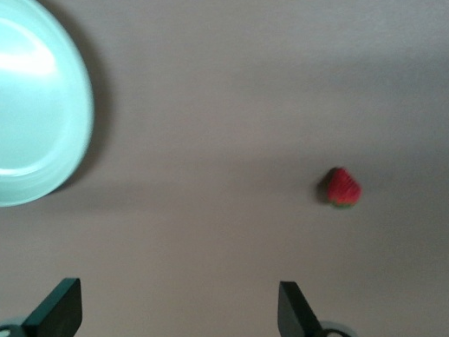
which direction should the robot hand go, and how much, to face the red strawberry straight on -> 144 millimeters right and 32 millimeters up.
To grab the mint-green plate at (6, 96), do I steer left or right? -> Confirmed: left.
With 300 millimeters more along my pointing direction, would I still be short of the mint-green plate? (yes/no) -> No.
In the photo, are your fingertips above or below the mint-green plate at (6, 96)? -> The fingertips appear below the mint-green plate at (6, 96) in the photo.
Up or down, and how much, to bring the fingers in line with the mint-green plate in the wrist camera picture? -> About 119 millimeters up.
